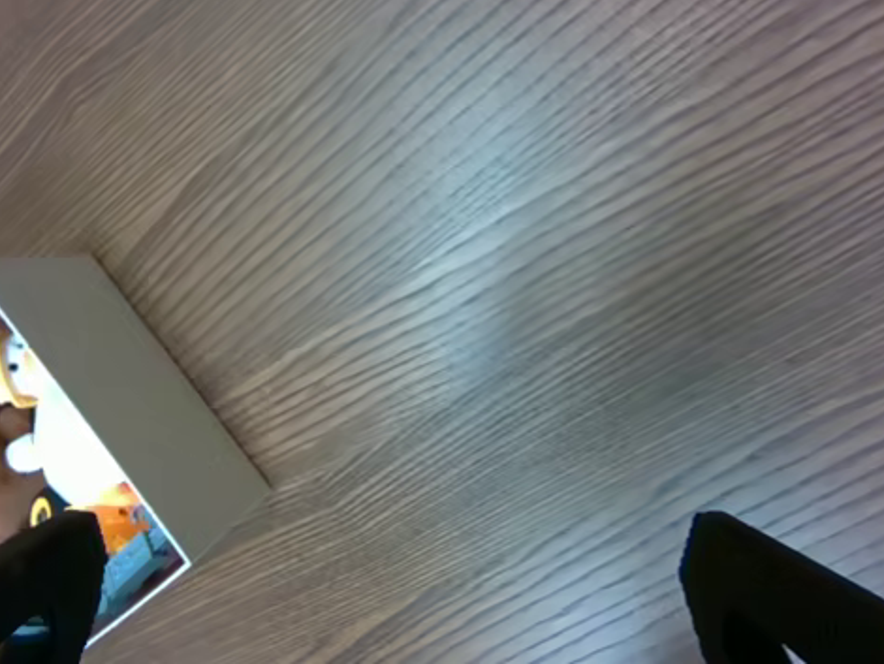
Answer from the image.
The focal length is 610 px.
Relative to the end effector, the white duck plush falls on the left.
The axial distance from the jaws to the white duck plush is 201 mm.
